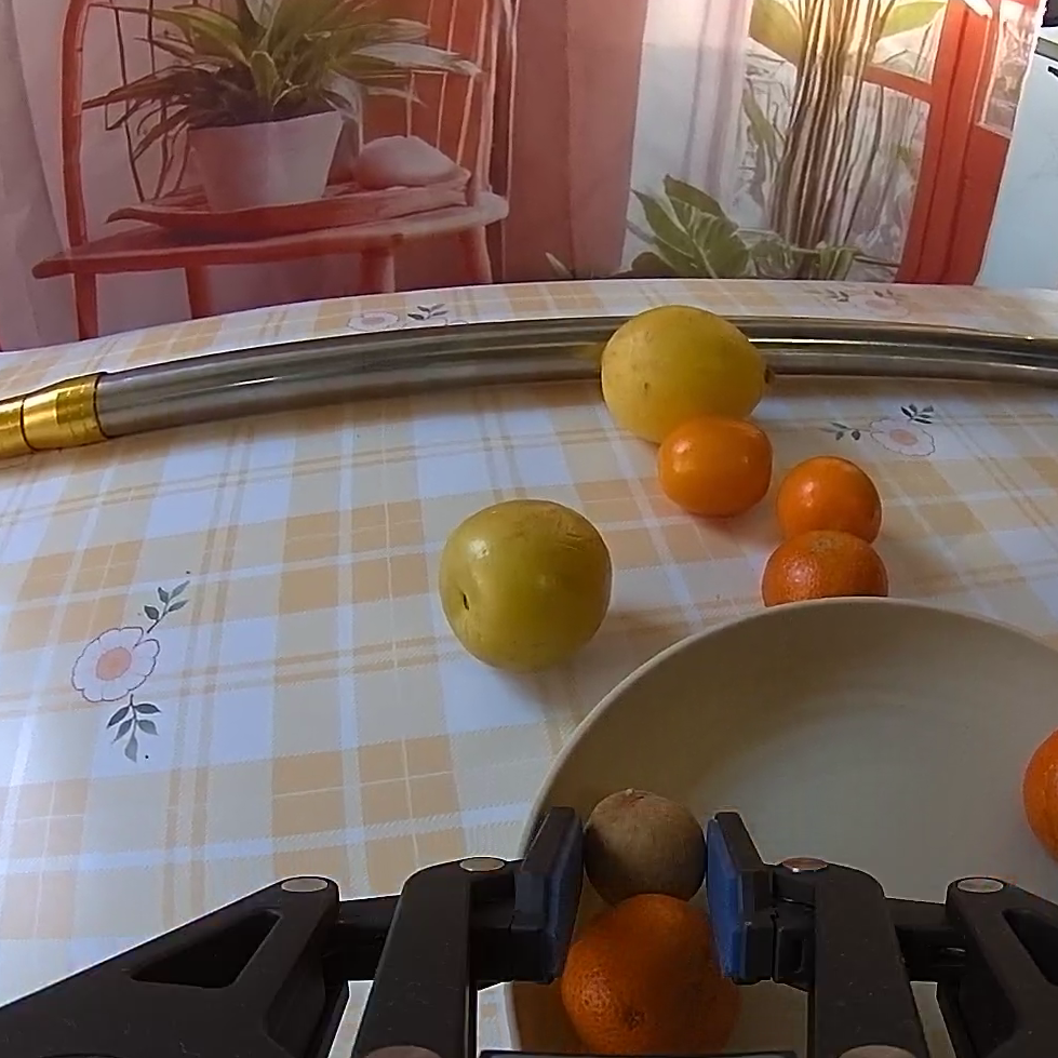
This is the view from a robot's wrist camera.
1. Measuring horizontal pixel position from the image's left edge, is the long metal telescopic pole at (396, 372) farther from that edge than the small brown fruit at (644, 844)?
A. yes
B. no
B
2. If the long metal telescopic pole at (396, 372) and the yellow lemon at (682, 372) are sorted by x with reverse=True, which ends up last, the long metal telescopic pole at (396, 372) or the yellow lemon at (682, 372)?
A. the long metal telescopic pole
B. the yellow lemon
A
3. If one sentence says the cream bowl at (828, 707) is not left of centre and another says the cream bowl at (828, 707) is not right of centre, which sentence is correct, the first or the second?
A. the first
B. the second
A
